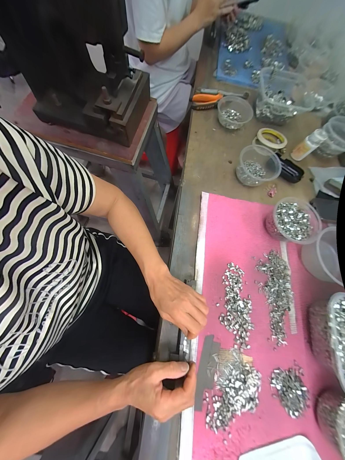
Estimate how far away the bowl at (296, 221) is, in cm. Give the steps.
Edge pixels: (264, 222), (321, 222)
True size: about 14.4 cm
Size in the image = 321 - 264 = 57 px
Focal length: about 150 px
Distance = focal length * true size / size in the image = 150 * 14.4 / 57 = 37.9 cm
